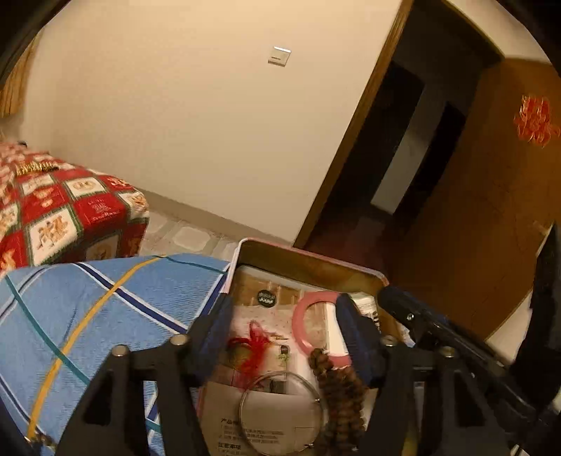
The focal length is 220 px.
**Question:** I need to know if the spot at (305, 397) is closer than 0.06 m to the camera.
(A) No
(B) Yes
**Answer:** A

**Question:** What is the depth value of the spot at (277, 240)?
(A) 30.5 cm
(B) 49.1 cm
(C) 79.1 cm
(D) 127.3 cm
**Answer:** D

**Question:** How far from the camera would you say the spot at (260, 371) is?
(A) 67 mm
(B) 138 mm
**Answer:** B

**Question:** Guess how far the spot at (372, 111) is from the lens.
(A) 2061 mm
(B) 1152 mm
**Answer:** A

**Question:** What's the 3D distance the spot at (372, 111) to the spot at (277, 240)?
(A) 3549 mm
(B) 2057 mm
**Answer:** B

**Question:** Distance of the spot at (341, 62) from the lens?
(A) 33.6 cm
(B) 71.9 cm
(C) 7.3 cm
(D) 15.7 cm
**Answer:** B

